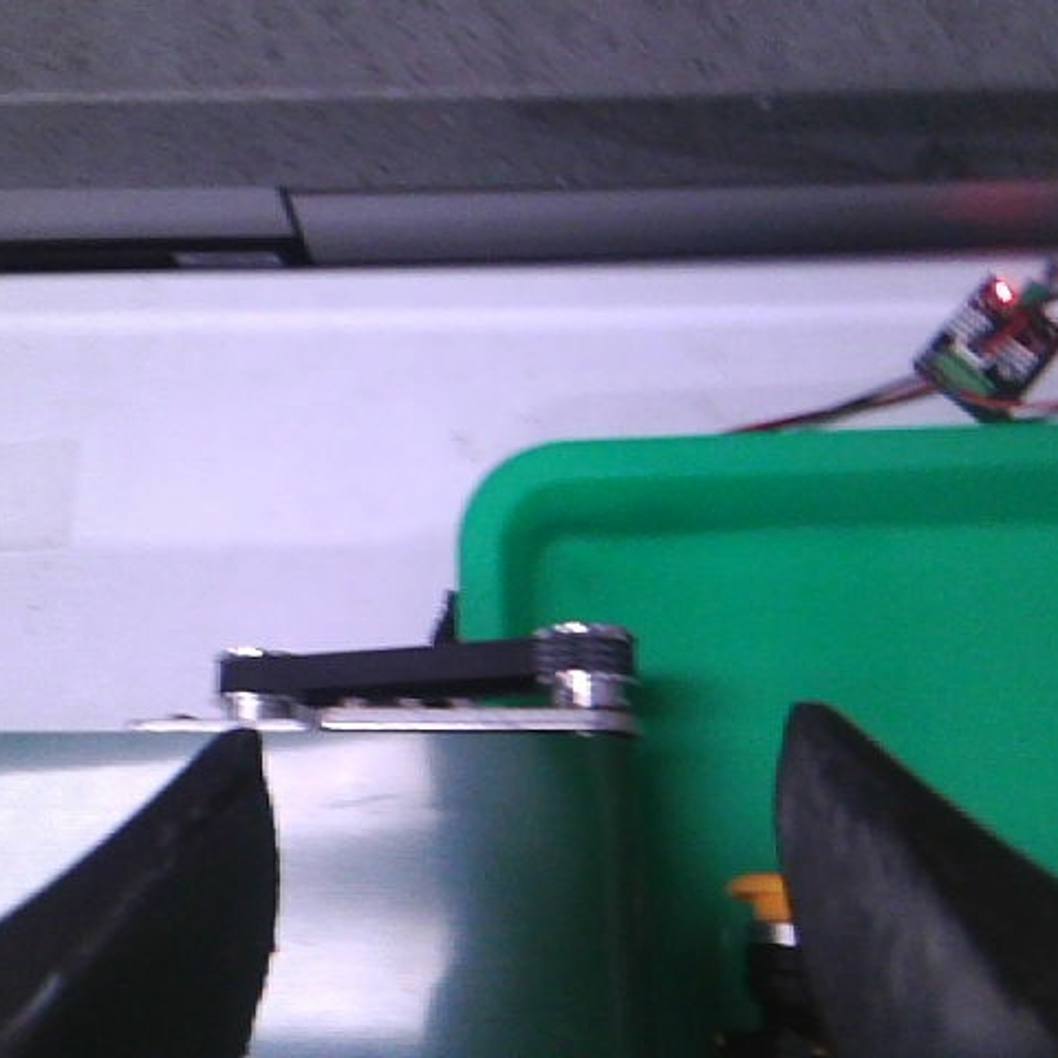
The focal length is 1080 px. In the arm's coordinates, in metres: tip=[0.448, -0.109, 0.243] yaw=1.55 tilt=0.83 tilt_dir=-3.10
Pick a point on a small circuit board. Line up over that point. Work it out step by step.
Small circuit board: at (995, 342)
Spot straight below the gripper: (580, 936)
Offset right in the image: about 0.154 m
Offset up in the image: about 0.194 m
Image right, in the arm's axes = (cos(yaw), sin(yaw)) = (cos(1.55), sin(1.55)) = (0.021, 1.000)
Image up, in the arm's axes = (-sin(yaw), cos(yaw)) = (-1.000, 0.021)
Move = offset right * image right + offset up * image up = 0.154 * (0.021, 1.000) + 0.194 * (-1.000, 0.021) = (-0.191, 0.158) m
Target = tip + move = (0.448, -0.109) + (-0.191, 0.158) = (0.257, 0.049) m
Length of the move = sqrt((-0.191)^2 + 0.158^2) = 0.248 m
Lined up before moving (within 0.02 m)? 0.248 >= 0.02, so no
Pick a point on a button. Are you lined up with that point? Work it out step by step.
Button: at (761, 900)
Spot straight below the gripper: (580, 936)
Offset right in the image: about 0.050 m
Offset up in the image: about 0.011 m
Image right, in the arm's axes = (cos(yaw), sin(yaw)) = (cos(1.55), sin(1.55)) = (0.021, 1.000)
Image up, in the arm's axes = (-sin(yaw), cos(yaw)) = (-1.000, 0.021)
Move = offset right * image right + offset up * image up = 0.050 * (0.021, 1.000) + 0.011 * (-1.000, 0.021) = (-0.010, 0.050) m
Target = tip + move = (0.448, -0.109) + (-0.010, 0.050) = (0.438, -0.059) m
Length of the move = sqrt((-0.010)^2 + 0.050^2) = 0.051 m
Lined up (within 0.02 m)? 0.051 >= 0.02, so no
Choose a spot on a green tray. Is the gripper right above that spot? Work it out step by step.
Green tray: at (873, 596)
Spot straight below the gripper: (580, 936)
Offset right in the image: about 0.100 m
Offset up in the image: about 0.106 m
Image right, in the arm's axes = (cos(yaw), sin(yaw)) = (cos(1.55), sin(1.55)) = (0.021, 1.000)
Image up, in the arm's axes = (-sin(yaw), cos(yaw)) = (-1.000, 0.021)
Move = offset right * image right + offset up * image up = 0.100 * (0.021, 1.000) + 0.106 * (-1.000, 0.021) = (-0.104, 0.102) m
Target = tip + move = (0.448, -0.109) + (-0.104, 0.102) = (0.344, -0.007) m
Length of the move = sqrt((-0.104)^2 + 0.102^2) = 0.146 m
Lined up (within 0.02 m)? 0.146 >= 0.02, so no
